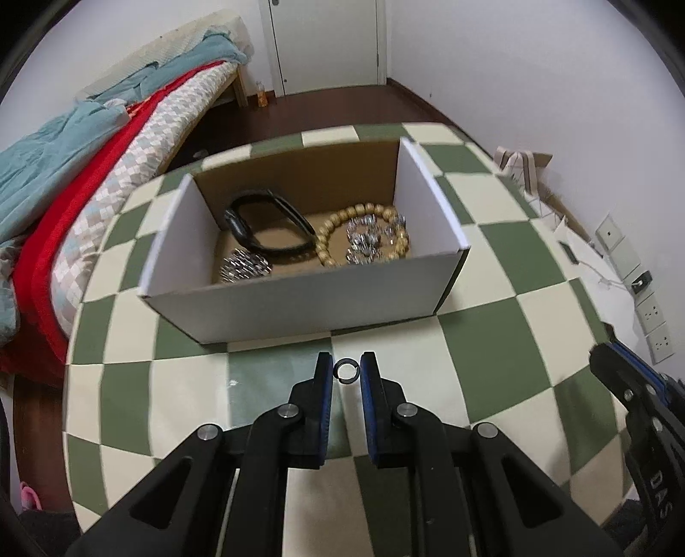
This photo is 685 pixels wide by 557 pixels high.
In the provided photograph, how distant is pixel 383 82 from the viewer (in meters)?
1.696

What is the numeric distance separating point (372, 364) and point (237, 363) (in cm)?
10.6

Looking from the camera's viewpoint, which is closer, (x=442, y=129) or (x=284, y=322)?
(x=284, y=322)

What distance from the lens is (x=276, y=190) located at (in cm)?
20.3

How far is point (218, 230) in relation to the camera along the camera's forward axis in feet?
0.736

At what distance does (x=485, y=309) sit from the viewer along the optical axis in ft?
0.579

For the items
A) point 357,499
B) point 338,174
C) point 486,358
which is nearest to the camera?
point 357,499

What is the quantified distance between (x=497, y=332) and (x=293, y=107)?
6.241ft

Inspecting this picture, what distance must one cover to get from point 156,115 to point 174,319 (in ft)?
2.683

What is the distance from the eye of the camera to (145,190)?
30.1 cm

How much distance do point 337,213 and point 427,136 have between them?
0.695 ft

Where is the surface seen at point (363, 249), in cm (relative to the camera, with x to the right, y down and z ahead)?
(1.5, -3.3, 20.5)

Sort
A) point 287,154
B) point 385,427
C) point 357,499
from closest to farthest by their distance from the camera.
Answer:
point 385,427, point 357,499, point 287,154

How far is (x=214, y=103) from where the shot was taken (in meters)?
1.554

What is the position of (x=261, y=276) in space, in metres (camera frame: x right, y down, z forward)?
(-0.065, -0.011, 0.196)

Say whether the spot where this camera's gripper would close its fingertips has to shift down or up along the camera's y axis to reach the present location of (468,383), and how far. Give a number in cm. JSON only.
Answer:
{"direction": "down", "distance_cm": 2.6}

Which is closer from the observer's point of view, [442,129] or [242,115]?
[442,129]

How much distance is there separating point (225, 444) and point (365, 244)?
0.576 feet

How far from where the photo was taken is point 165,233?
13.9cm

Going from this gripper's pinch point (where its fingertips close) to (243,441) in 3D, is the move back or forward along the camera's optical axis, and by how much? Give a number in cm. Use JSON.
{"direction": "back", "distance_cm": 6.8}

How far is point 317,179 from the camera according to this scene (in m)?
0.201

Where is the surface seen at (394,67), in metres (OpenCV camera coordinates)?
(0.389, -1.760, 1.485)

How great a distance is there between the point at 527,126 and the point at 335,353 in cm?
104.2

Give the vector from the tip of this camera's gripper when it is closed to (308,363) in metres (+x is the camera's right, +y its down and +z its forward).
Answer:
(-0.024, 0.012, 0.034)

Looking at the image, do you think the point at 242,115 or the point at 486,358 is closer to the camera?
the point at 486,358

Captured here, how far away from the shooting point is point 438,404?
0.145m

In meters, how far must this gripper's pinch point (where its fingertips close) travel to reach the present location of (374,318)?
0.044
